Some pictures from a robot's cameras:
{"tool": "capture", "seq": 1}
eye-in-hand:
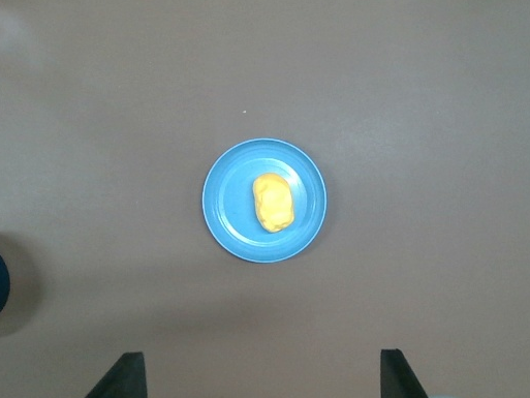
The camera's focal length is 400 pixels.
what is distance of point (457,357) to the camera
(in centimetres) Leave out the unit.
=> 63.9
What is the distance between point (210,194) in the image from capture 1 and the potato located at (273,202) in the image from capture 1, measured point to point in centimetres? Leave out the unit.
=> 10.9
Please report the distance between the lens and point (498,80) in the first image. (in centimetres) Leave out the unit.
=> 62.7
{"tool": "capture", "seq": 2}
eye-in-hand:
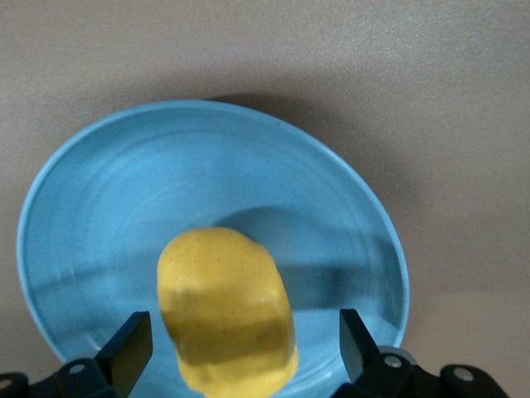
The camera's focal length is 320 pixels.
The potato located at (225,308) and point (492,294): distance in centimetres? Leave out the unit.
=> 14.0
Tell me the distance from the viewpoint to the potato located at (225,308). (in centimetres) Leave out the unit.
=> 13.2
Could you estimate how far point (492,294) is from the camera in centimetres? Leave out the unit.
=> 16.6
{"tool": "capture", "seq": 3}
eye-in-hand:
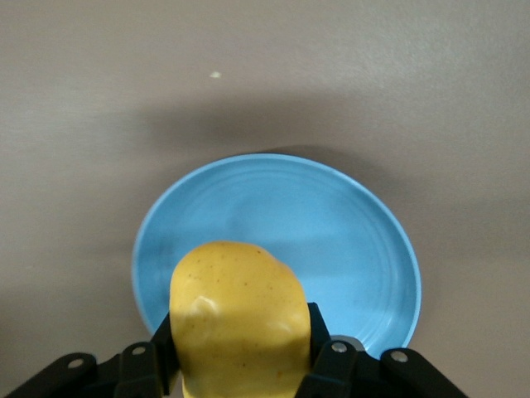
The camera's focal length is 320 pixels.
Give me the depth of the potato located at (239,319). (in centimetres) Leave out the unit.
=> 11.9
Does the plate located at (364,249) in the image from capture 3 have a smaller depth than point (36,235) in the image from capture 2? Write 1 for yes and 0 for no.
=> 0
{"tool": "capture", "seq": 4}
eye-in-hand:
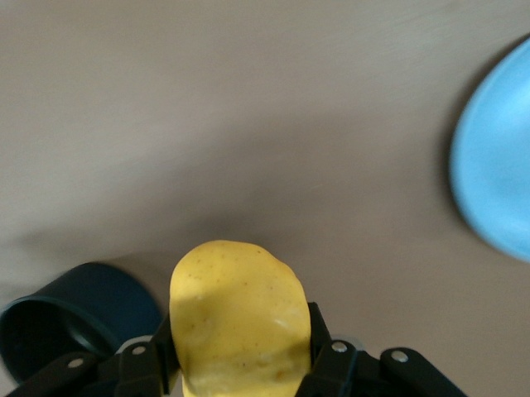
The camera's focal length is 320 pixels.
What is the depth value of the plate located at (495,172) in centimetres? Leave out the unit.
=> 26.2
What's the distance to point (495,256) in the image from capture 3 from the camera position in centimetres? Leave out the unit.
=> 21.1
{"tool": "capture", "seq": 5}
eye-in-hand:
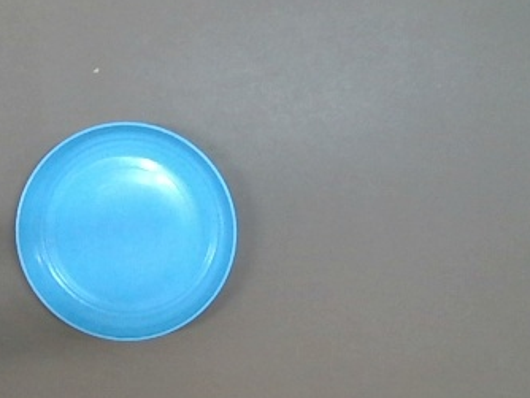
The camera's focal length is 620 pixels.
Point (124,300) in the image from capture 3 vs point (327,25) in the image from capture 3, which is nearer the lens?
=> point (327,25) in the image from capture 3
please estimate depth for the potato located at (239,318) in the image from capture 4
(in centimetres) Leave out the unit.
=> 11.6
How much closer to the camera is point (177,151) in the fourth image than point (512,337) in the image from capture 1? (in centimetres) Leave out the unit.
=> 30.5
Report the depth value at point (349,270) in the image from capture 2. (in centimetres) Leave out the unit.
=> 16.1
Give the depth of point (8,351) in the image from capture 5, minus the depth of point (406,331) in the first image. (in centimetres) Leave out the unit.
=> -9.2
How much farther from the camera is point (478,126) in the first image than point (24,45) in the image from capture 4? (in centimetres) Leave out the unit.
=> 30.4
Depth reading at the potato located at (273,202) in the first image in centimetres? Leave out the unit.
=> 60.5
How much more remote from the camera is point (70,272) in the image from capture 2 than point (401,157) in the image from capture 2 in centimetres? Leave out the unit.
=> 2.7
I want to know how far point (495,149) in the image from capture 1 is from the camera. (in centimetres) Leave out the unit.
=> 62.9
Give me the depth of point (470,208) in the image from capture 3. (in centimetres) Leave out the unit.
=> 20.4
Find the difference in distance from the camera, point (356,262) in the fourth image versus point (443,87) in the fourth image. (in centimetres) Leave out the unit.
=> 6.4
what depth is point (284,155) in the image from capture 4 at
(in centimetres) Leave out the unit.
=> 30.5
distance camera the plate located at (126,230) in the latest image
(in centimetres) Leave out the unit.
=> 55.2
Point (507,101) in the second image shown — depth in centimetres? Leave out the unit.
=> 13.6
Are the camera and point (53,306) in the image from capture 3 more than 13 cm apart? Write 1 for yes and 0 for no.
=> 1
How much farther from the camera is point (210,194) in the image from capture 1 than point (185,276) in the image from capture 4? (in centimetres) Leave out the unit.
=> 52.2
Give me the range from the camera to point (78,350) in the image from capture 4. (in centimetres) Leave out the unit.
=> 44.2
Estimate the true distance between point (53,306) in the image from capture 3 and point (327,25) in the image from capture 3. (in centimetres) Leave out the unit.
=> 31.8
